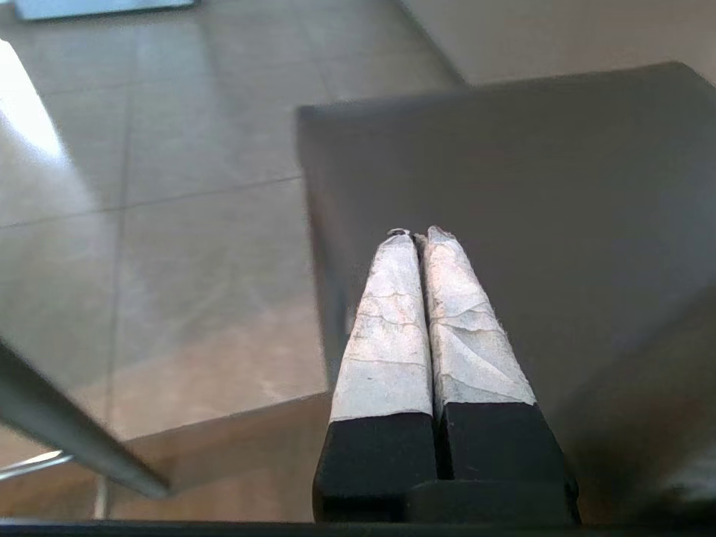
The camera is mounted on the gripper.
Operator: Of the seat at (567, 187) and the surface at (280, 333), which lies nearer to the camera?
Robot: the seat at (567, 187)
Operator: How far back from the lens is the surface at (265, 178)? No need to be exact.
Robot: 1206mm
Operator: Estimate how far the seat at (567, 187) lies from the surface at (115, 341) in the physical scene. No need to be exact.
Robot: 850mm
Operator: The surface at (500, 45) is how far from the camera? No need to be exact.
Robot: 1047mm
